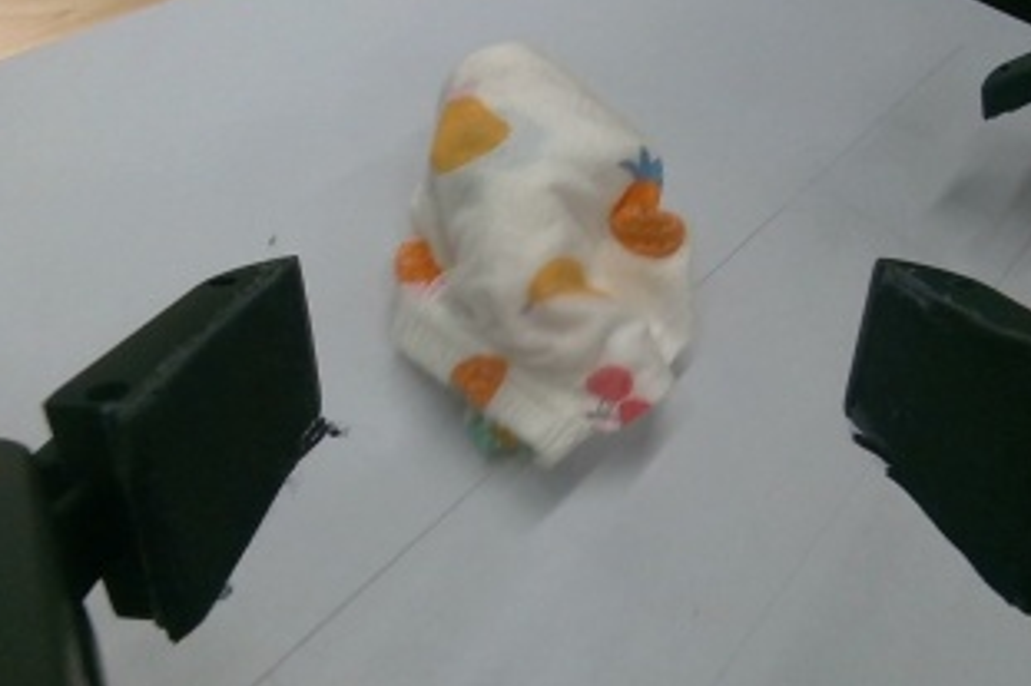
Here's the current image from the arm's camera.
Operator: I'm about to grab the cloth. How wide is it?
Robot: The width across the cloth works out to 10.5 cm.
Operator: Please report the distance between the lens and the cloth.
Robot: The photo places the cloth at a depth of 21.7 cm.
